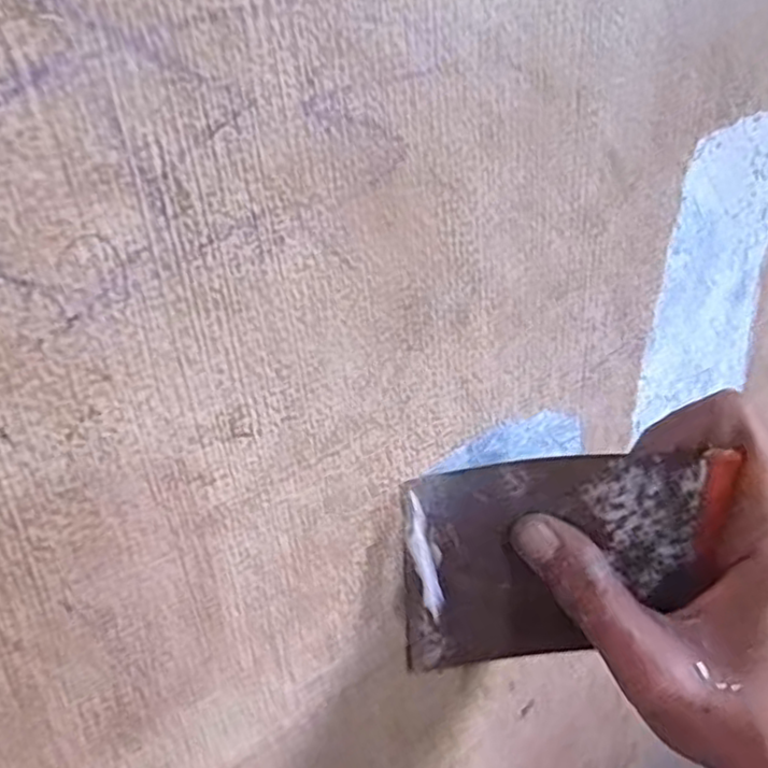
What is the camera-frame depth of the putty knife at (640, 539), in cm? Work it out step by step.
Opposite edges: (403, 571), (724, 526)
Actual size across the view ~ 10.3 cm
Size in pixels = sqrt((724 - 403)**2 + (571 - 526)**2) = 324 px
Focal length ~ 770 px
Distance from the camera = focal length * actual size / size in pixels = 770 * 10.3 / 324 = 24.5 cm
